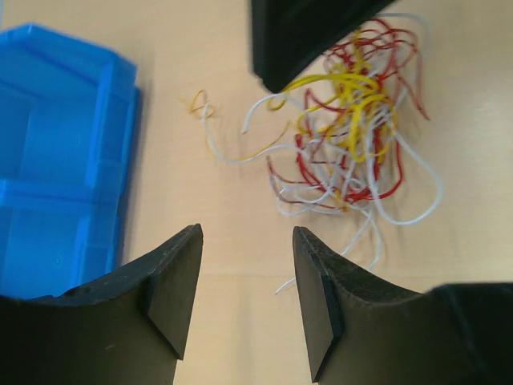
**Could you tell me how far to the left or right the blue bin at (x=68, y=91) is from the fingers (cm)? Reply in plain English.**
About 23.4 centimetres left, I think.

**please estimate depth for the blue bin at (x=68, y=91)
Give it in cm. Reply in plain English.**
The blue bin at (x=68, y=91) sits about 39.3 centimetres away.

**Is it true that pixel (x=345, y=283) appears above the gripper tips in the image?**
No.

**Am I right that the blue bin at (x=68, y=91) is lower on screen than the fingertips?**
No.

